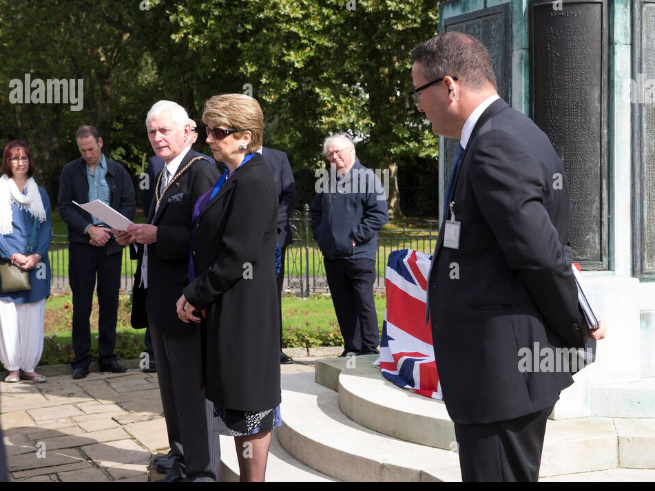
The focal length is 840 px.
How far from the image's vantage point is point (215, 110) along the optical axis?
4.21 m

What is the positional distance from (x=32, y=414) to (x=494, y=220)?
5278 mm

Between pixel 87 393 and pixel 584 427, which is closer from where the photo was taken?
pixel 584 427

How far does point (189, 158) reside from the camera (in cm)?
504

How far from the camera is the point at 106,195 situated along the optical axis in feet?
27.4

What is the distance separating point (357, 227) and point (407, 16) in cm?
1227

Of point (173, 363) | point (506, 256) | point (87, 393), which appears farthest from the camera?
point (87, 393)

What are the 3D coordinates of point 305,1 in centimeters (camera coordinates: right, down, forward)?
(-48, -532, 1809)

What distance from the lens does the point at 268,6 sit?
17.9 metres

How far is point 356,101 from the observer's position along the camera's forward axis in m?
19.7

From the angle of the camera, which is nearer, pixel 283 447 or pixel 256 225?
pixel 256 225

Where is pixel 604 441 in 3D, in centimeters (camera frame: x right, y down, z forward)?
(148, 105, 447)

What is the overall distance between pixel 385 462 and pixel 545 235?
7.62 feet

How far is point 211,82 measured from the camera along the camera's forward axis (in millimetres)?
20908

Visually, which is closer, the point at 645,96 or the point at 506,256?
the point at 506,256

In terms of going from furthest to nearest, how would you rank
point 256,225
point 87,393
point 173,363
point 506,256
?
point 87,393 > point 173,363 > point 256,225 > point 506,256

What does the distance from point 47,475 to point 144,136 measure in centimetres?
3360

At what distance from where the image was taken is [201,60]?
19.4 m

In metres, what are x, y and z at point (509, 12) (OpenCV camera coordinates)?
(1.19, -1.53, 5.41)

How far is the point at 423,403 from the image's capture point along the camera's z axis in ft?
17.0

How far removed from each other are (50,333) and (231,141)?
7.66 meters

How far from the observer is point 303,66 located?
60.9 feet

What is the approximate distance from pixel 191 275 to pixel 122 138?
34.5 m
